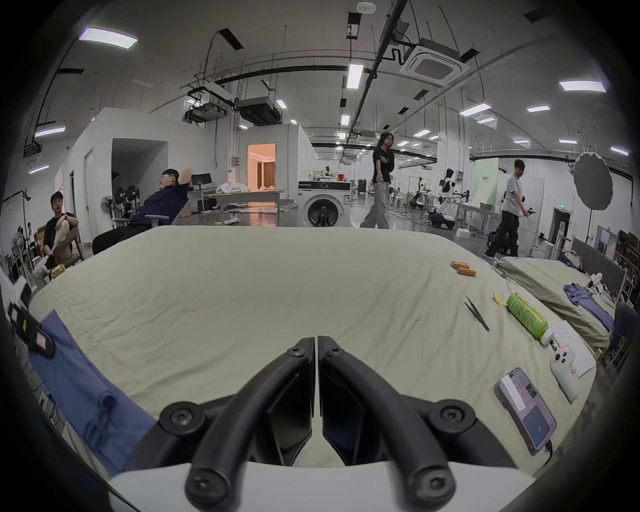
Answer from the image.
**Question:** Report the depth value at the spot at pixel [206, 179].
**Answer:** approximately 5.23m

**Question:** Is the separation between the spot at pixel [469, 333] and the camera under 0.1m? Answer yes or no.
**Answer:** no

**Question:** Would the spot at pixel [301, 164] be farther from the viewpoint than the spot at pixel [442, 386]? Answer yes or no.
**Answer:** yes

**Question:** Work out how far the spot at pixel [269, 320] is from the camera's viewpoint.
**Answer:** approximately 0.34m

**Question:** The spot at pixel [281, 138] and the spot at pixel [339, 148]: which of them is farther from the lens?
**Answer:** the spot at pixel [339, 148]

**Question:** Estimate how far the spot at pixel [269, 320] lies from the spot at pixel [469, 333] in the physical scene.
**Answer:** approximately 0.41m

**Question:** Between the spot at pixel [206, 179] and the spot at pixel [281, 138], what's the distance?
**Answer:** approximately 3.05m

